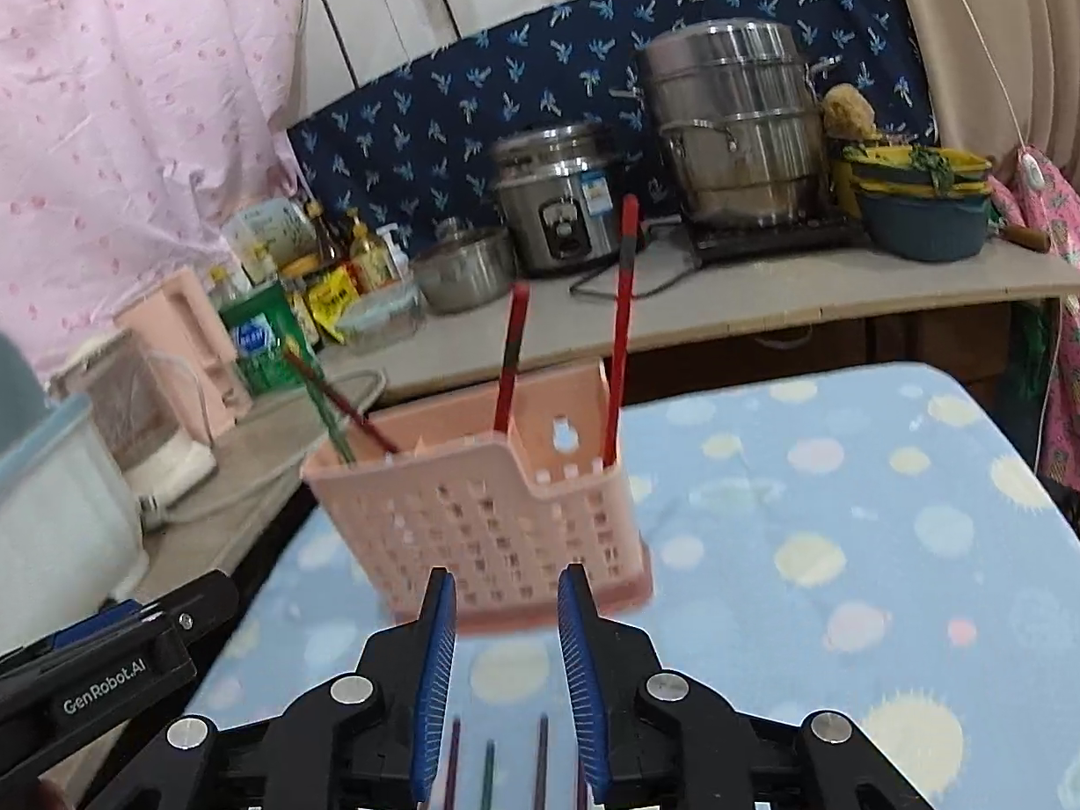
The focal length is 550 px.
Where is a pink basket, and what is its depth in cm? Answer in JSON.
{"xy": [474, 500], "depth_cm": 29.6}
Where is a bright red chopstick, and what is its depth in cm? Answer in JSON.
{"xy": [449, 795], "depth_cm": 25.7}
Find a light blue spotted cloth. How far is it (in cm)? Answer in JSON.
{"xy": [855, 549], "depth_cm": 29.7}
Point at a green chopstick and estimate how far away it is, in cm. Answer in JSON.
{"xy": [489, 770], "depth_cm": 26.4}
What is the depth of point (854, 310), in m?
0.525
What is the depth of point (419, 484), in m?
0.295
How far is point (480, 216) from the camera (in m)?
1.180
